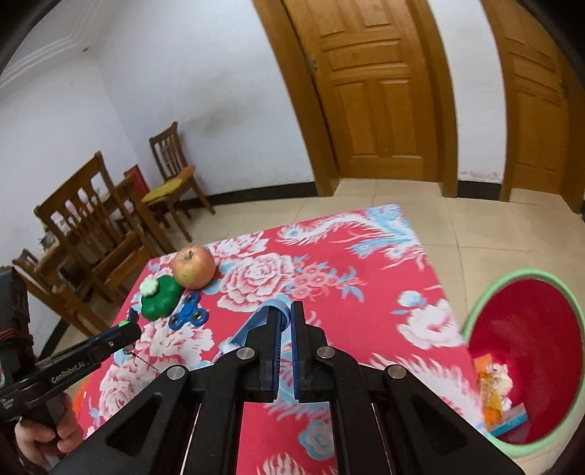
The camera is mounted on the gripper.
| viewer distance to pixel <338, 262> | 30 cm |
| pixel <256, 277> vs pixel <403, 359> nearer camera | pixel <403, 359> |
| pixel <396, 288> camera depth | 24 cm |
